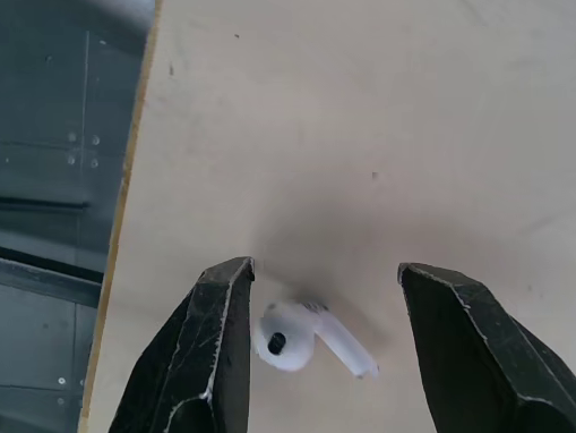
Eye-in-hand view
In this image, which is closer: the spot at pixel column 470, row 26 or the spot at pixel column 78, row 128? Use a full sentence.
Out of the spot at pixel column 470, row 26 and the spot at pixel column 78, row 128, closest to the camera is the spot at pixel column 470, row 26.
How far is the spot at pixel column 78, row 128 located from the spot at pixel column 192, row 107? [inches] Use a full sentence.
The distance from the spot at pixel column 78, row 128 to the spot at pixel column 192, row 107 is 32.5 inches.
Let me know the depth of the spot at pixel column 345, row 311. [inches] Use a full sentence.
The spot at pixel column 345, row 311 has a depth from the camera of 4.3 inches.
Looking at this photo, is the spot at pixel column 430, row 390 or the spot at pixel column 28, row 192 farther from where the picture was taken? Use a full sentence.
Of the spot at pixel column 430, row 390 and the spot at pixel column 28, row 192, the more remote from the camera is the spot at pixel column 28, row 192.
What's the z-distance of the spot at pixel column 192, row 107 from the camera? [inches] Use a full sentence.
From the viewpoint of this photo, the spot at pixel column 192, row 107 is 4.2 inches away.
